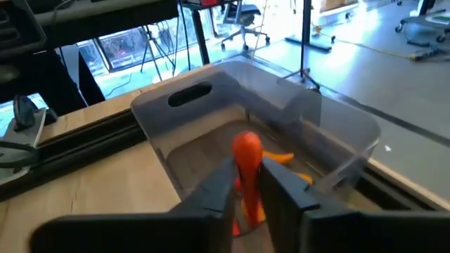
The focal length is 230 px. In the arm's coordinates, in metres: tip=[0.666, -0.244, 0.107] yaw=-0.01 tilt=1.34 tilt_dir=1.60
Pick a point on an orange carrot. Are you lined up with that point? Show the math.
Orange carrot: pixel (245, 149)
Spot straight below the gripper: (251, 166)
Gap right in the picture ≈ -0.002 m
Gap up in the picture ≈ -0.001 m
Picture right, in the arm's axes = (cos(yaw), sin(yaw)) = (cos(-0.01), sin(-0.01)) = (1.000, -0.010)
Picture up, in the arm's axes = (-sin(yaw), cos(yaw)) = (0.010, 1.000)
Move = gap right × picture right + gap up × picture up = -0.002 × (1.000, -0.010) + (-0.001) × (0.010, 1.000) = (-0.002, -0.001) m
Goal = tip + move = (0.666, -0.244) + (-0.002, -0.001) = (0.664, -0.245) m
Length of the move = √((-0.002)² + (-0.001)²) = 0.002 m
Lined up (within 0.02 m)? 0.002 < 0.02, so yes
